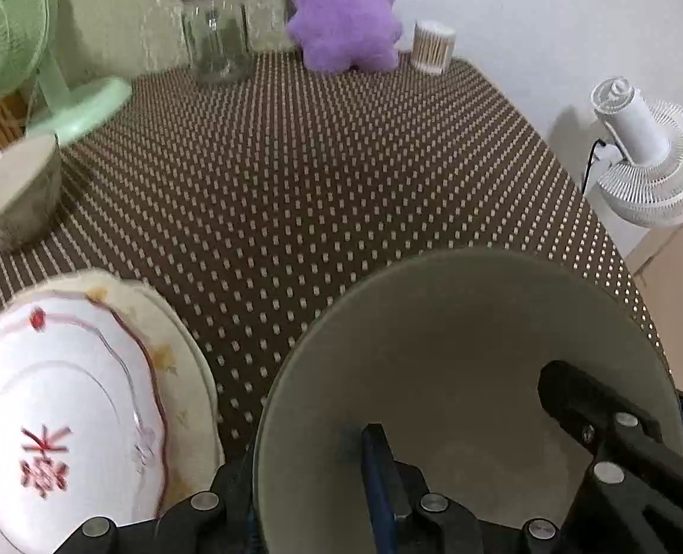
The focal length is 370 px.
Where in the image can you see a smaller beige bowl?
(10, 197)

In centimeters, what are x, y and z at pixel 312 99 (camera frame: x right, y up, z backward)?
(-2.8, 19.6, -36.3)

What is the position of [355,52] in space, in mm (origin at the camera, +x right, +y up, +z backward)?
(22, 276, -383)

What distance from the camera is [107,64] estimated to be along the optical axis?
0.400m

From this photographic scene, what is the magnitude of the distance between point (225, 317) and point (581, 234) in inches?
11.94

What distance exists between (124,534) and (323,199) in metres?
0.244

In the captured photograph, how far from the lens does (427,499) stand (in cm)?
7.0

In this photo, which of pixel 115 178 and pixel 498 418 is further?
pixel 115 178

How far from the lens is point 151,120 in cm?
34.3

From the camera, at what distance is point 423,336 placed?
0.112m

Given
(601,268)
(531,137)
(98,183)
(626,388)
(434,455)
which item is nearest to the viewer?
(626,388)

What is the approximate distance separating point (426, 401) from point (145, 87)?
51.5 centimetres

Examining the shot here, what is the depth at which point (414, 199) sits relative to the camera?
0.275 meters

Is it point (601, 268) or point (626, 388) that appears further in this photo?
point (601, 268)

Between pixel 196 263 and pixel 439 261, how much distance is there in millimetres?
176

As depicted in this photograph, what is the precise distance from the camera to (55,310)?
0.150 m

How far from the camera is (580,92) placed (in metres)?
0.558

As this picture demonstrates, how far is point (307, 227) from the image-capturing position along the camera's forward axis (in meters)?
0.252
